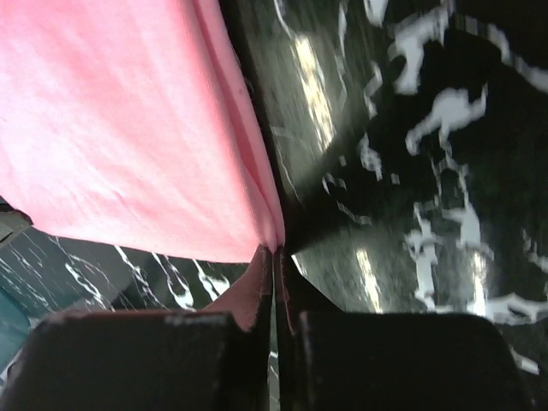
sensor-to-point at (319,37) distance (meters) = 0.092
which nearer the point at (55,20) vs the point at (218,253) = point at (55,20)
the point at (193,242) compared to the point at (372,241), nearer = point at (372,241)
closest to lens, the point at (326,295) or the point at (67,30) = point at (67,30)
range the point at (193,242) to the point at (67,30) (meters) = 0.099
